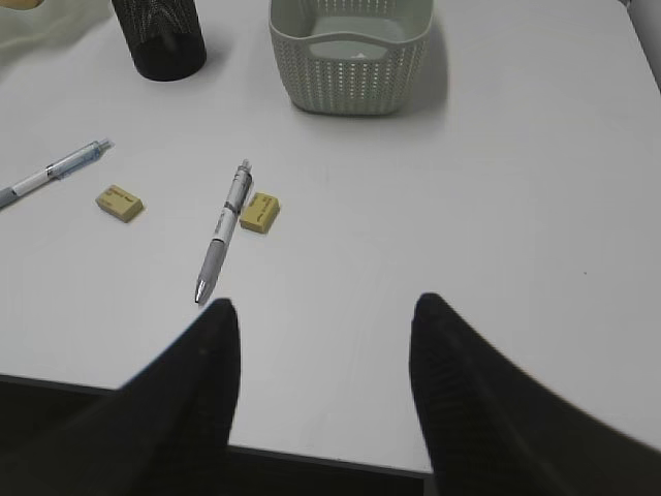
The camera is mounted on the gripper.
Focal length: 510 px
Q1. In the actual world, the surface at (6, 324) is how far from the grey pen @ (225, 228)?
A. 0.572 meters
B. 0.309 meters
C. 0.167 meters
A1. C. 0.167 meters

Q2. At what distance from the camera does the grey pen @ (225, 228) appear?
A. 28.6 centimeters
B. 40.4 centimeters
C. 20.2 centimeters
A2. B. 40.4 centimeters

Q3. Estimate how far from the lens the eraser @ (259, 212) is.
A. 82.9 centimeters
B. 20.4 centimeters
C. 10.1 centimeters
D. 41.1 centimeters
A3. D. 41.1 centimeters

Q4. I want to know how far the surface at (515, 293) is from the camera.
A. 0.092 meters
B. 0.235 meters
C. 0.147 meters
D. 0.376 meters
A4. D. 0.376 meters

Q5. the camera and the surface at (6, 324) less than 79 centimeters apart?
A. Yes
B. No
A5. A. Yes

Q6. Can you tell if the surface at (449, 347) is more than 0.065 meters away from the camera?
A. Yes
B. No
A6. A. Yes

